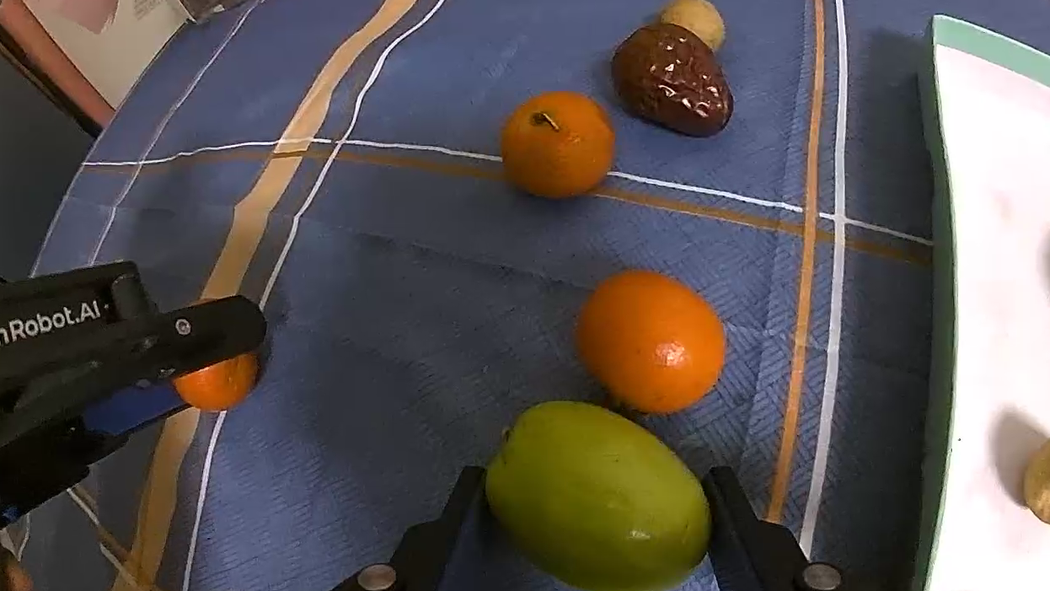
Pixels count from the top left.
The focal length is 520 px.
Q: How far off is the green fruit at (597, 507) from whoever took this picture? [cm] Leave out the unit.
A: 9.5
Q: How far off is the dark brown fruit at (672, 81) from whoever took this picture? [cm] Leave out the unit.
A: 14.5
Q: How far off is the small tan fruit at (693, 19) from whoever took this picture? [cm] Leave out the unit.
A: 15.9
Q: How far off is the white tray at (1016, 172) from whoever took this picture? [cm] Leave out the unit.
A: 13.3
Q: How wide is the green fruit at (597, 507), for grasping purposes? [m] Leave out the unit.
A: 0.049
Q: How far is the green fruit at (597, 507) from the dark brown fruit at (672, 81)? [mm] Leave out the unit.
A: 126
